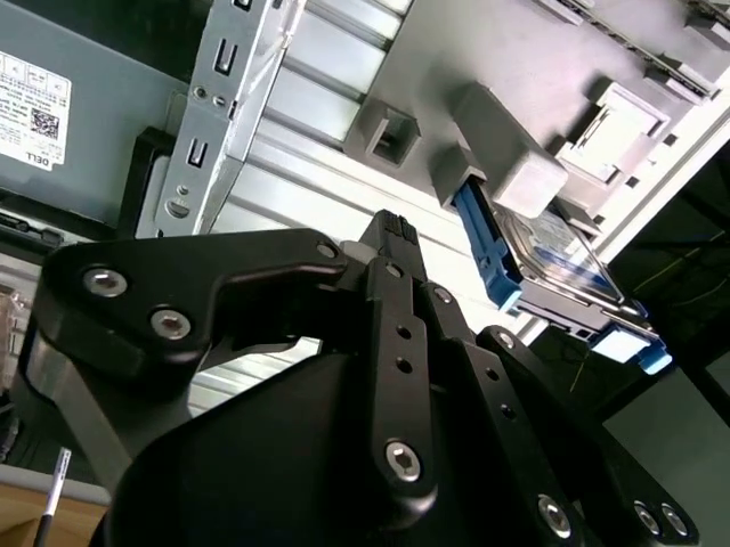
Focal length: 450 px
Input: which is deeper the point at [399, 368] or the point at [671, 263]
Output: The point at [671, 263].
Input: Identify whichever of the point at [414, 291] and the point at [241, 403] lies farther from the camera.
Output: The point at [414, 291].
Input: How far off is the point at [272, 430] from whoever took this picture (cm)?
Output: 7 cm.
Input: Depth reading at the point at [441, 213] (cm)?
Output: 39 cm.
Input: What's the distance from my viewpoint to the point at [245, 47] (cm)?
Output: 15 cm.
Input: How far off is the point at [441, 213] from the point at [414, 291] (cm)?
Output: 27 cm.
